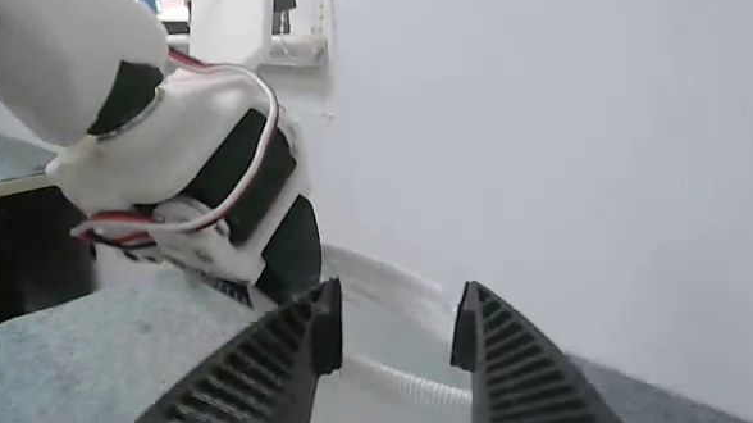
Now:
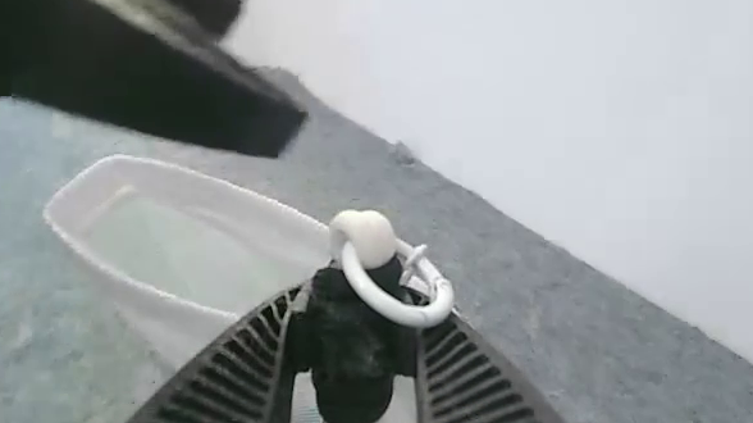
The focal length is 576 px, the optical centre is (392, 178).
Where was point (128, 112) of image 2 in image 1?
moved
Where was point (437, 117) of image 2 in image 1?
[447, 250]
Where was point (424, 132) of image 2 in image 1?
[438, 269]
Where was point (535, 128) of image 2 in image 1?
[551, 243]
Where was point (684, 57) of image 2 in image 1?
[683, 141]
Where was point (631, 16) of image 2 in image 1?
[616, 112]
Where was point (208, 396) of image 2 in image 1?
on the gripper
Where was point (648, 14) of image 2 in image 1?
[632, 107]
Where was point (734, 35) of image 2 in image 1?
[728, 109]
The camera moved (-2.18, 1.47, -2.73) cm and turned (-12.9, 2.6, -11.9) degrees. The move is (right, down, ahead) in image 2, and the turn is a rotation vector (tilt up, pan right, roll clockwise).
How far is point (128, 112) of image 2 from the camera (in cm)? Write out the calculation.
Same point in image 1: it moved, so can't triangulate
Depth ≈ 15.7 cm
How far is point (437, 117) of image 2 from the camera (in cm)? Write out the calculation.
Same point in image 1: (447, 250)
Lens distortion: small
Without the rotation = (447, 250) rotated by (12.9, -2.6, 11.9) degrees = (418, 128)
Parallax in x = 418 - 437 = -19 px
Pixels from centre = 418 - 392 = 26 px
Depth = (focal length * move right - pixels from centre * move ahead) / parallax = (576 * (-2.18) - 26 * (-2.73)) / (-19) = (-1255.68 - (-70.98)) / (-19) = -1184.7 / (-19) = 62.4 cm
